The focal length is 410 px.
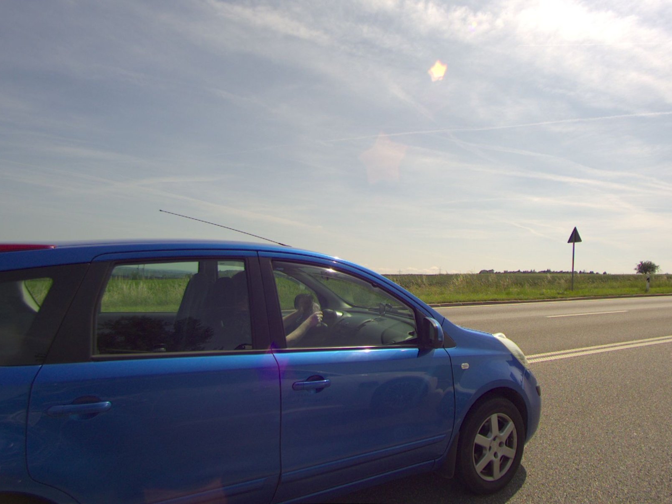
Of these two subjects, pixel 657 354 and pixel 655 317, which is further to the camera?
pixel 655 317

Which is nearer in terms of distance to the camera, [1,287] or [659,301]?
[1,287]

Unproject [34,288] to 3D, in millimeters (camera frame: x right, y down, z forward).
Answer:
(-1176, 137, 1641)

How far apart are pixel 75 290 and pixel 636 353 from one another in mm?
7784

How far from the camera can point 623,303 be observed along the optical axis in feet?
48.4

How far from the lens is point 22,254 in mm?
1896

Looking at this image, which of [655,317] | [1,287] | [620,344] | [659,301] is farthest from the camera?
[659,301]

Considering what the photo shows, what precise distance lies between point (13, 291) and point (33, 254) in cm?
57

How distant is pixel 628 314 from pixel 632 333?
3.81 metres

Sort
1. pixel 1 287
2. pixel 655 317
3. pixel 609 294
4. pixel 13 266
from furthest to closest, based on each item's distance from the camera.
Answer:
pixel 609 294 → pixel 655 317 → pixel 13 266 → pixel 1 287

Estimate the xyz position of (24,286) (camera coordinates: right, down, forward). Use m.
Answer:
(-1.20, 0.13, 1.62)

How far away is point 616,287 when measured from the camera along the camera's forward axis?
20.5 m

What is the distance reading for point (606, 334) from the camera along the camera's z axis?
8.31 metres

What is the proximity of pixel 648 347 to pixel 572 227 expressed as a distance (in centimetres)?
1423

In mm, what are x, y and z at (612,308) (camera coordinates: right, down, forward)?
(8908, 1732, 13082)

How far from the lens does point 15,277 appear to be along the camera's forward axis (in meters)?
1.61

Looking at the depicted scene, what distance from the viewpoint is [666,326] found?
929 centimetres

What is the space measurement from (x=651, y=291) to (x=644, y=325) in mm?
13834

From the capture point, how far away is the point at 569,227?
64.8ft

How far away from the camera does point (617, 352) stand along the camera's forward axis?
261 inches

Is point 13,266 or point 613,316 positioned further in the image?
point 613,316

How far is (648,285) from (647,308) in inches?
426

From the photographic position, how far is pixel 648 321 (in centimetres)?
1027
